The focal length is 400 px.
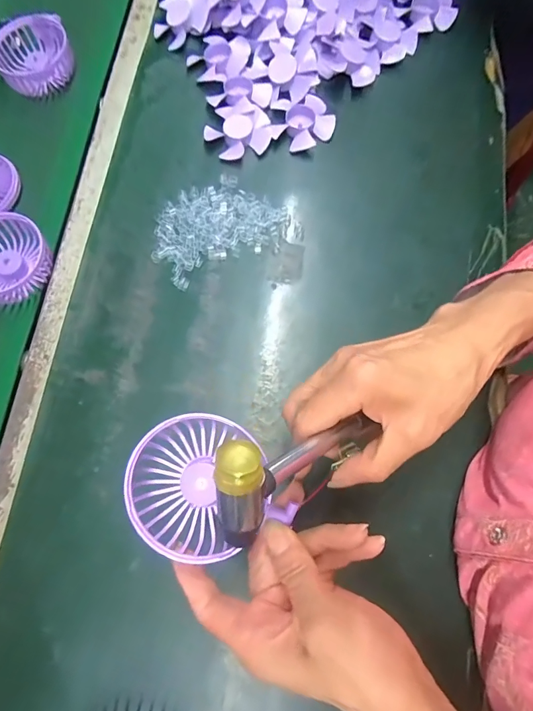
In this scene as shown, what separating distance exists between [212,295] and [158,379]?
0.097m

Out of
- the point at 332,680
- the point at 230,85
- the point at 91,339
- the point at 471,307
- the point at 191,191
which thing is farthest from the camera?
the point at 230,85

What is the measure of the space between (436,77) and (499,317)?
0.379 metres

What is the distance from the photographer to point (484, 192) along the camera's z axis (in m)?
0.436

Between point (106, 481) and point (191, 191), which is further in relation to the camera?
point (191, 191)

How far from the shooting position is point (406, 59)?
0.497 meters

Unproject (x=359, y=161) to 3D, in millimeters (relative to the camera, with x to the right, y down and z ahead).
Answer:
(97, -202, 455)

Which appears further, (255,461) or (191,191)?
(191,191)

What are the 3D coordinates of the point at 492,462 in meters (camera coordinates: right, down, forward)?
(0.166, 0.081, 0.292)

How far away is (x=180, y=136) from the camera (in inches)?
18.20

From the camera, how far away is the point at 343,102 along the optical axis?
18.89 inches

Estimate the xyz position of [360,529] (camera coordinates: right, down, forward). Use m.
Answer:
(0.054, 0.102, 0.222)

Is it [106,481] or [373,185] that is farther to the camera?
[373,185]

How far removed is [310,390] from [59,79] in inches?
19.65

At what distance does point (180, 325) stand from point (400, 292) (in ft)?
0.698

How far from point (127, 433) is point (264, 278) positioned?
0.645 ft

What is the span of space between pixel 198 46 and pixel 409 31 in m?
0.240

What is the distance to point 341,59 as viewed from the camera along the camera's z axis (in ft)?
1.571

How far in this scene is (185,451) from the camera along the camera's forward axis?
265 millimetres

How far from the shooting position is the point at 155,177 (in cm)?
44.1

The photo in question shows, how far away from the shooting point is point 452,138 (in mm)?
468

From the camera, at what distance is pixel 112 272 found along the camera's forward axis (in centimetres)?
40.0

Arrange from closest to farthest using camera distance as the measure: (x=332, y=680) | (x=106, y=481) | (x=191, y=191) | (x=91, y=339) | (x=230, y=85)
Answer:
(x=332, y=680)
(x=106, y=481)
(x=91, y=339)
(x=191, y=191)
(x=230, y=85)
